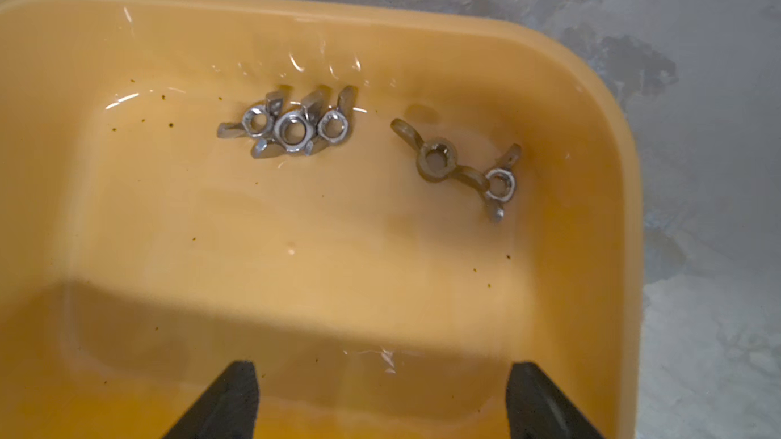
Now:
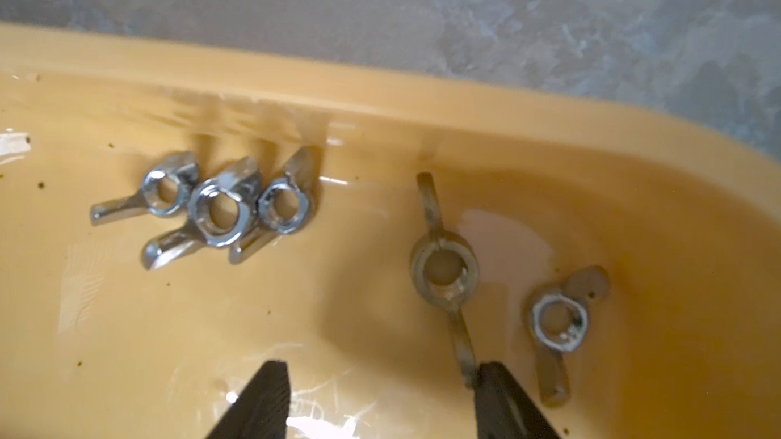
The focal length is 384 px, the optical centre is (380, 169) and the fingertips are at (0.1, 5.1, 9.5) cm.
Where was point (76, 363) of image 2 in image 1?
[191, 239]
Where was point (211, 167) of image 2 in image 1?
[287, 106]
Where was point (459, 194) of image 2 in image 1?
[438, 117]
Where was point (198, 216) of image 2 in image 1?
[279, 134]
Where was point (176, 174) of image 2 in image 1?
[264, 108]
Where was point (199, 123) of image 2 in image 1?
[279, 74]
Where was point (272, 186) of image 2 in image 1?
[326, 115]
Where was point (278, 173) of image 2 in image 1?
[330, 108]
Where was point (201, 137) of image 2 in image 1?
[281, 86]
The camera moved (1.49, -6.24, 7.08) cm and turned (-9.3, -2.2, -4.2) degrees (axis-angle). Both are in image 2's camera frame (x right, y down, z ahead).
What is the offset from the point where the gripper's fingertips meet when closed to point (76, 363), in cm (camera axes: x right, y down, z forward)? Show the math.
Match in image 1: (191, 239)
Lens distortion: small
With the camera's turn undone = (191, 239) rotated by (9.3, 2.2, 4.2) degrees = (209, 162)
Shift in y = 162 - 363 = -201 px
Pixels from centre = 162 - 169 = -7 px
Depth = (focal length · move down - pixels from centre · move ahead) / shift = (384 · (-6.24) - (-7) · 7.08) / (-201) = (-2396.16 - (-49.56)) / (-201) = -2346.6 / (-201) = 11.7 cm
Right of the camera ≈ -9.3 cm
Down from the camera ≈ 5.5 cm
Offset = (right, down, depth) - fingertips = (-9.3, 5.5, 11.7) - (0.1, 5.1, 9.5) = (-9.4, 0.4, 2.2) cm
Between the fingers? no
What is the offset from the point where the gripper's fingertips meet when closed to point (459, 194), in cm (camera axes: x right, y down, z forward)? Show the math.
Match in image 1: (438, 117)
Lens distortion: small
With the camera's turn undone = (438, 117) rotated by (9.3, 2.2, 4.2) degrees = (462, 56)
Shift in y = 56 - 194 = -138 px
Pixels from centre = 56 - 169 = -113 px
Depth = (focal length · move down - pixels from centre · move ahead) / shift = (384 · (-6.24) - (-113) · 7.08) / (-138) = (-2396.16 - (-800.04)) / (-138) = -1596.12 / (-138) = 11.6 cm
Right of the camera = (x - centre x) · depth / focal length = (459 - 380) · 11.6 / 384 = 2.4 cm
Down from the camera = (y - centre y) · depth / focal length = (194 - 169) · 11.6 / 384 = 0.8 cm
Offset = (right, down, depth) - fingertips = (2.4, 0.8, 11.6) - (0.1, 5.1, 9.5) = (2.3, -4.3, 2.1) cm
Between the fingers? no
